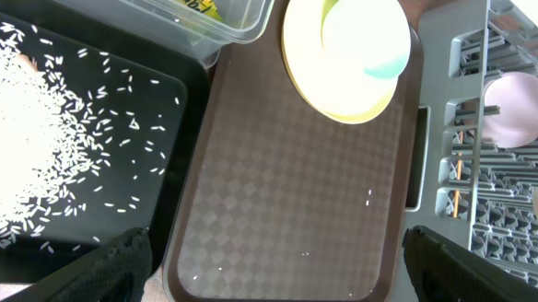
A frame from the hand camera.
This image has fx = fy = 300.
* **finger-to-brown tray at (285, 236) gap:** 24.9 cm
